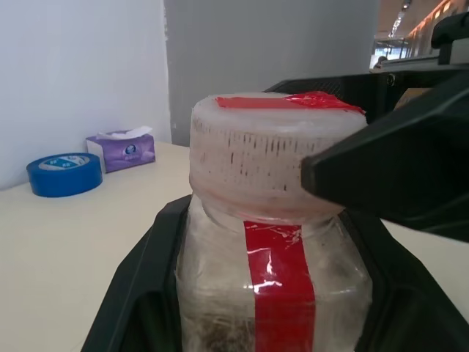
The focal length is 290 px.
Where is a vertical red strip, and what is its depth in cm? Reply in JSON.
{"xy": [282, 286], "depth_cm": 5.7}
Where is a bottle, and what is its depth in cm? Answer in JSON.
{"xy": [306, 298], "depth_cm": 5.7}
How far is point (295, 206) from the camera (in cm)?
6.1
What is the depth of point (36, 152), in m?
0.596
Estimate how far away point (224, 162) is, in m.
0.061
